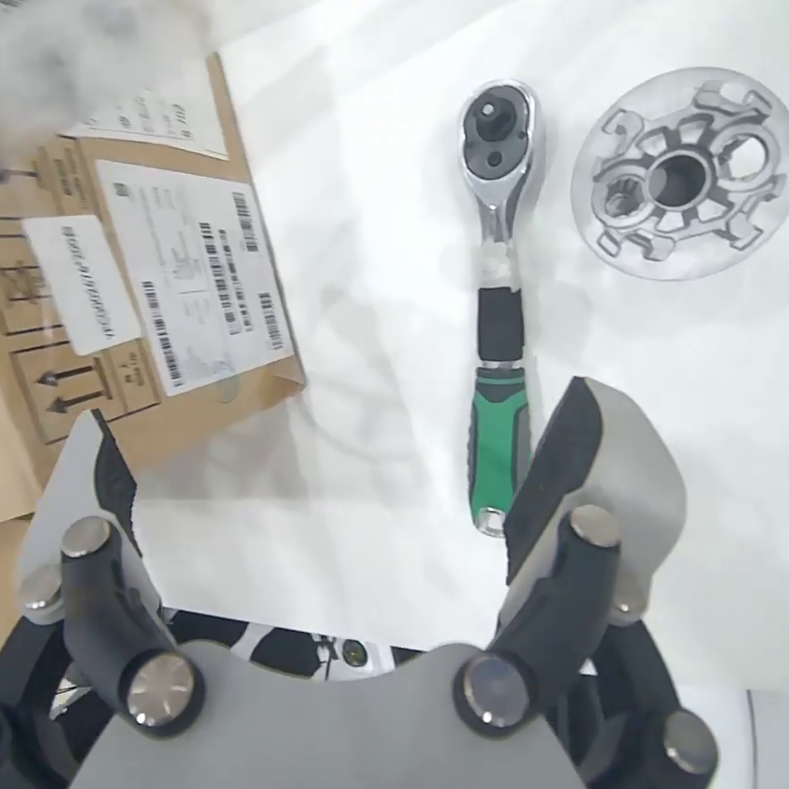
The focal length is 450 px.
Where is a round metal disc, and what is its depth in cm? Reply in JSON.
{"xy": [688, 174], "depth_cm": 12.2}
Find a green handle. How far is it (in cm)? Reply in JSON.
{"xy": [498, 444], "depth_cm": 20.8}
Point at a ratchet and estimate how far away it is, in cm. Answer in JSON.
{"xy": [501, 137], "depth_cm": 17.3}
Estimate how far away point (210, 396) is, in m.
0.21
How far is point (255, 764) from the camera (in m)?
0.05
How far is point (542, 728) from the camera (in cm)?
5.7
